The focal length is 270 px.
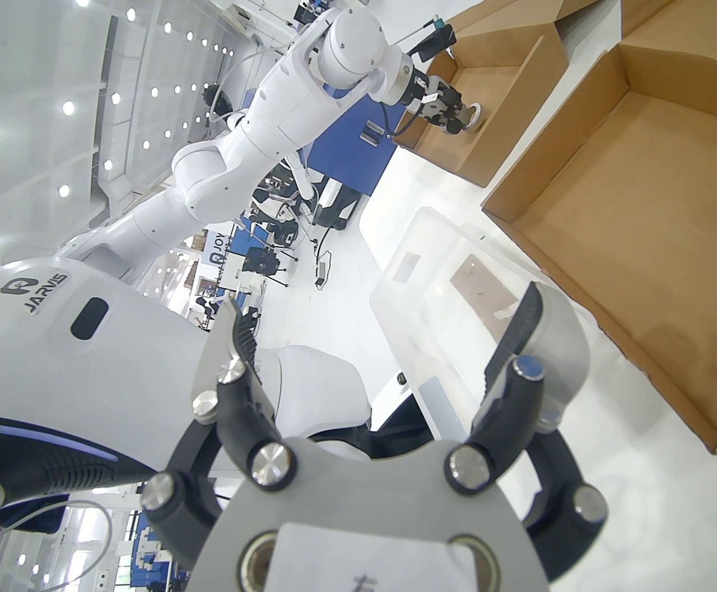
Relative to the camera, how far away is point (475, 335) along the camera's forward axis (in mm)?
391

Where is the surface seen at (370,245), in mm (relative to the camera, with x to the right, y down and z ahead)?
(8, -103, 723)

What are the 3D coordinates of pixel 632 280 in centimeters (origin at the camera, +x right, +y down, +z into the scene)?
(25.6, -0.3, 25.4)

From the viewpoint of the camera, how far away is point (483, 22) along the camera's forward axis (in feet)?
1.62

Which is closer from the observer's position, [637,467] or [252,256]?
[637,467]

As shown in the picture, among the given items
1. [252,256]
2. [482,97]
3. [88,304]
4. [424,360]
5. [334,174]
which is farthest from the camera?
[252,256]

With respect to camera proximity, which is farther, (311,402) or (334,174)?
(334,174)

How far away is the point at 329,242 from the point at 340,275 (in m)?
0.68

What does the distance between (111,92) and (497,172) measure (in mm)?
5847

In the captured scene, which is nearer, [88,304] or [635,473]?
[635,473]

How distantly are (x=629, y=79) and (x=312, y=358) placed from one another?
1.963ft

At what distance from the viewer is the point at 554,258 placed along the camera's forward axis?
320 mm

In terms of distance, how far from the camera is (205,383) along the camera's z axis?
8.3cm

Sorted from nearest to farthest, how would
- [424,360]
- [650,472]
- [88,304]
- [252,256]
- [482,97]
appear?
[650,472]
[88,304]
[424,360]
[482,97]
[252,256]

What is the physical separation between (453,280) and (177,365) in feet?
1.45

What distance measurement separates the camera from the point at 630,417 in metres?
0.23

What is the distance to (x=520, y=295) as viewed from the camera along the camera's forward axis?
0.35 meters

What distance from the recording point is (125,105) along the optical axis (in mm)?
3928

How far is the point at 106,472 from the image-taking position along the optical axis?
29.3 cm

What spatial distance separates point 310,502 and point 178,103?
7.30 m

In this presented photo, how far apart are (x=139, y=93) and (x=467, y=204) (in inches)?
245.13

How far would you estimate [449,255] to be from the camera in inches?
18.68

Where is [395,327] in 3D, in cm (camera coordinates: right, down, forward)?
(4.8, 7.5, 46.6)
